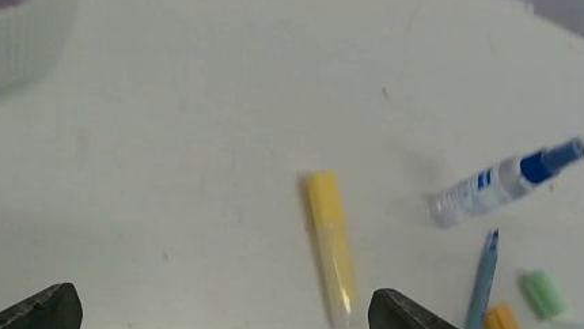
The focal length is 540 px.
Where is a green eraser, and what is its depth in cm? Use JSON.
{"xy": [545, 298], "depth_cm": 46.4}
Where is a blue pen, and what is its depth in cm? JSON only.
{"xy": [490, 250], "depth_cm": 46.6}
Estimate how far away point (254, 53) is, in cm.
43.3
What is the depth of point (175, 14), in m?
0.41
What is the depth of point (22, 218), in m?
0.33
